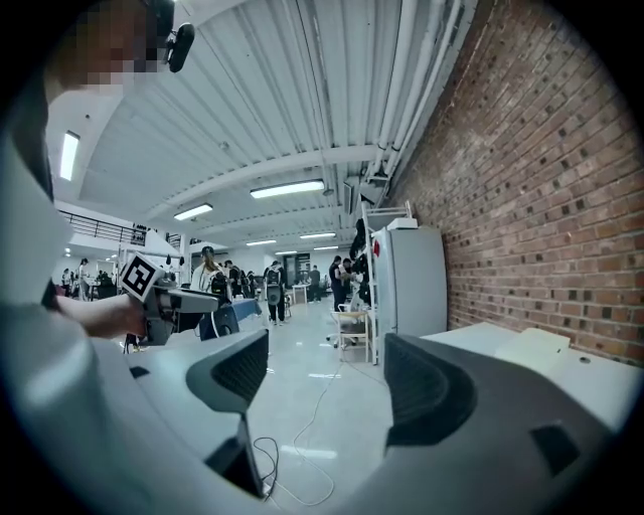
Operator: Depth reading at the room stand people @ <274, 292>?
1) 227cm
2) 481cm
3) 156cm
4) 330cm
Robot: 4
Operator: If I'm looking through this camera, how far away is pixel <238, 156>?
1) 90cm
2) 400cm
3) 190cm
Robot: 3
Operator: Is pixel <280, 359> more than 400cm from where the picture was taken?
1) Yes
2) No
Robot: 2
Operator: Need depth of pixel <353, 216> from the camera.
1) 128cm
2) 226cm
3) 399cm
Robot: 3
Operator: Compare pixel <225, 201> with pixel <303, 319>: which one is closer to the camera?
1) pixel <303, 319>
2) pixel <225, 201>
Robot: 2
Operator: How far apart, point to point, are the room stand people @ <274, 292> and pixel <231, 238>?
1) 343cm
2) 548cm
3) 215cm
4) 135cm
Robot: 3
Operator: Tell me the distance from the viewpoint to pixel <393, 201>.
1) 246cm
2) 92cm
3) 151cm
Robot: 1
